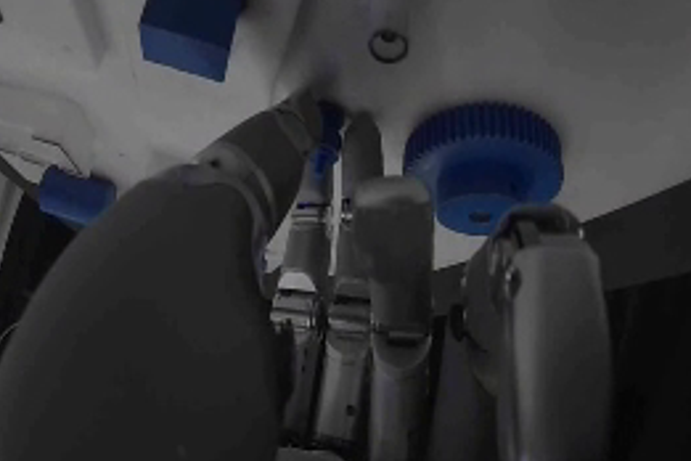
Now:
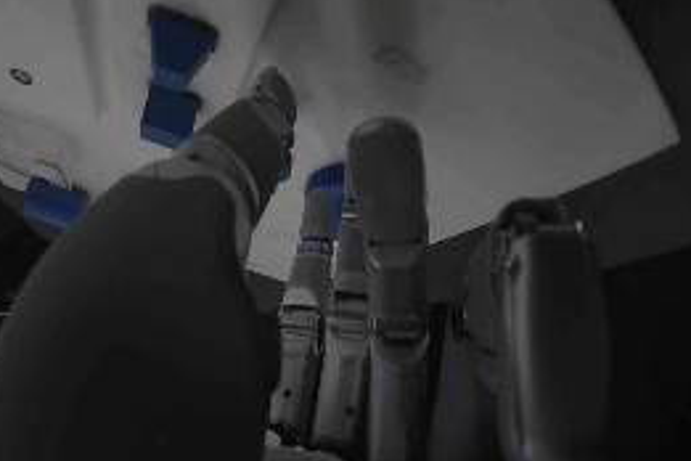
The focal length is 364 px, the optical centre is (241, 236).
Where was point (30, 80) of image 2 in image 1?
[0, 15]
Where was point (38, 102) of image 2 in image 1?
[21, 52]
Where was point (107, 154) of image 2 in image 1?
[124, 127]
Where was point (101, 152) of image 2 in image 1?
[117, 123]
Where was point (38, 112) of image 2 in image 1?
[28, 71]
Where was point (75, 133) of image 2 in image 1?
[80, 98]
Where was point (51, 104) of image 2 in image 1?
[37, 52]
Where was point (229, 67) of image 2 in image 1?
out of view
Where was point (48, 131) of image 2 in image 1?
[48, 99]
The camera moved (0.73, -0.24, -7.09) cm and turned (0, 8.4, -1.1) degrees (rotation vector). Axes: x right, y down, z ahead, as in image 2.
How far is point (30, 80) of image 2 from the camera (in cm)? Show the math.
Same point in image 1: (0, 15)
Lens distortion: too large to triangulate
Depth ~ 16.4 cm
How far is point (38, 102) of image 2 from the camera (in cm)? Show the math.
Same point in image 1: (21, 52)
Lens distortion: too large to triangulate
Depth ~ 18.9 cm
